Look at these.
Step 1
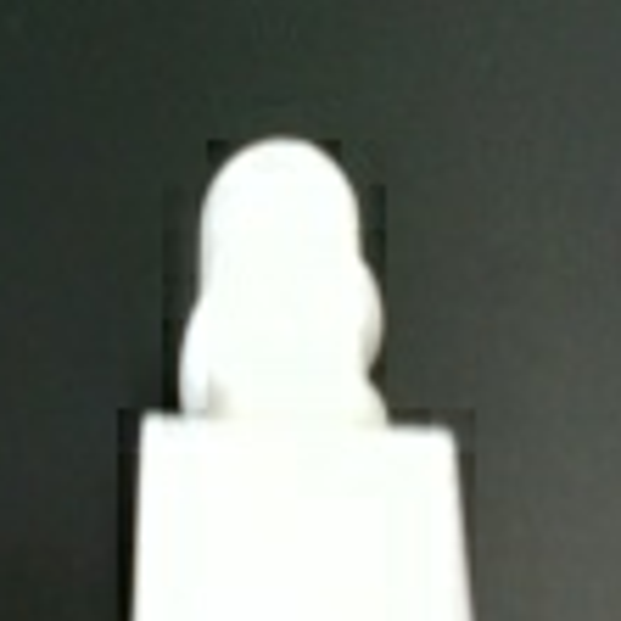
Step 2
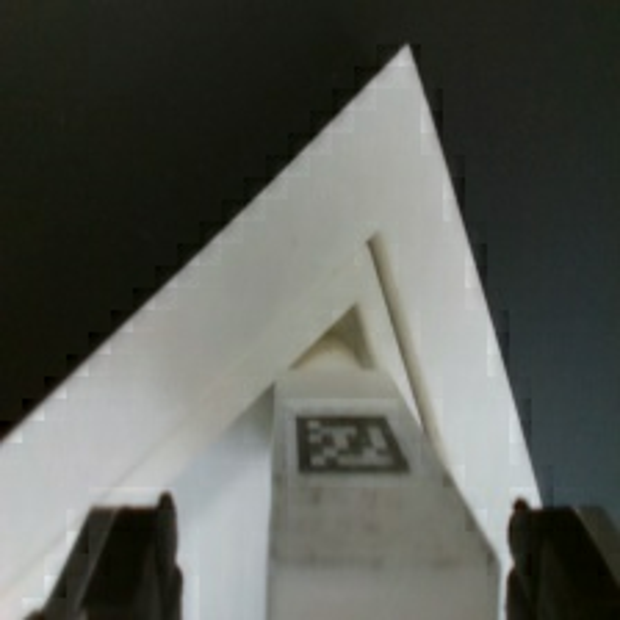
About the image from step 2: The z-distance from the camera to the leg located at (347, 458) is 7.1 centimetres.
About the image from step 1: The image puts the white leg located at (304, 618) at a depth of 7.9 centimetres.
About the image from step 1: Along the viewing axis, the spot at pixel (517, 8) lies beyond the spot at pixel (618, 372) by 2.3 centimetres.
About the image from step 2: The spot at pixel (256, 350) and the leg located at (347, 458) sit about 4.7 centimetres from each other.
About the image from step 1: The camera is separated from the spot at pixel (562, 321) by 13.4 centimetres.
